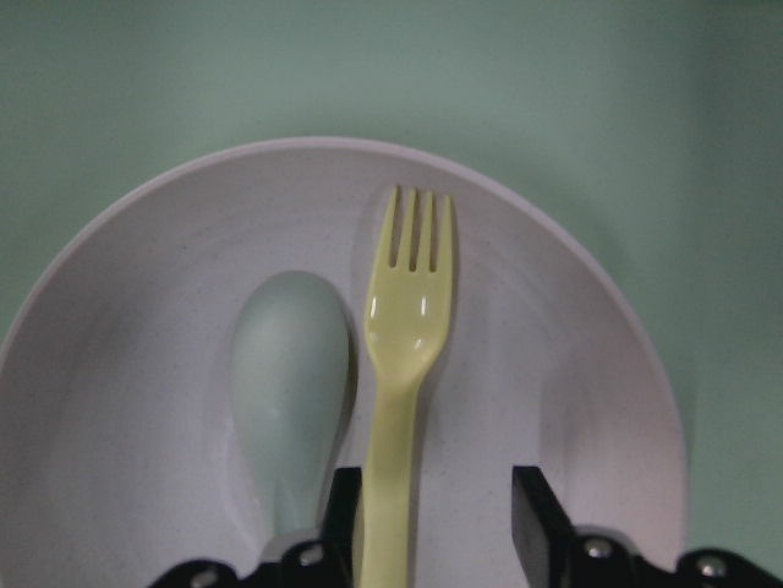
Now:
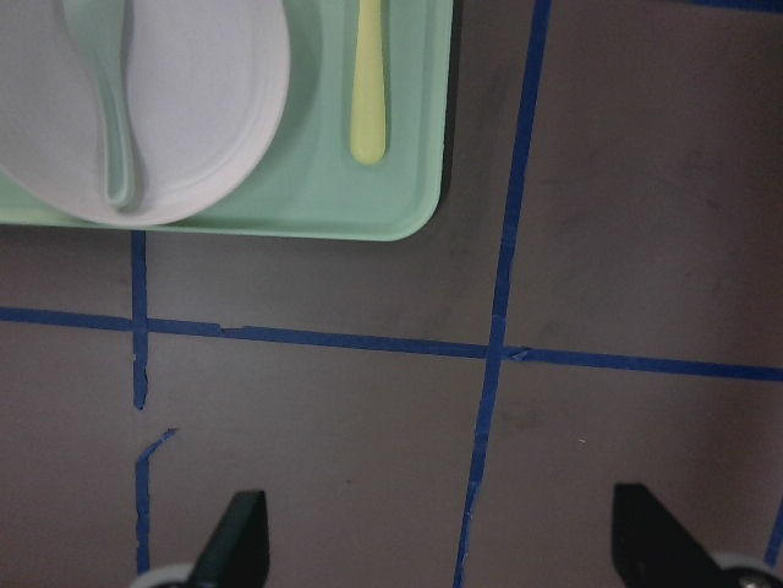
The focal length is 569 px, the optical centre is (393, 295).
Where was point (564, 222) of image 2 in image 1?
out of view
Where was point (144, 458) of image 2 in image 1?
out of view
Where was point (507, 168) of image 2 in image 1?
out of view
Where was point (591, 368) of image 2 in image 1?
out of view
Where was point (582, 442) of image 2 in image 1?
out of view
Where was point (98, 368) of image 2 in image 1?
out of view
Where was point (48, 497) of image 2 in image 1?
out of view
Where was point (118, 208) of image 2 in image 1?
out of view
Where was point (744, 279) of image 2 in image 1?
out of view
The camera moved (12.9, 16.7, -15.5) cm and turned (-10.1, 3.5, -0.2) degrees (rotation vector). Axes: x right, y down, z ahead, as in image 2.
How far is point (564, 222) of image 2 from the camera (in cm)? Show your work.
In image 1: out of view, so can't triangulate
Depth by eye ≈ 37.4 cm
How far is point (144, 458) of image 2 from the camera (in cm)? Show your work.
In image 1: out of view, so can't triangulate
Depth by eye ≈ 41.4 cm
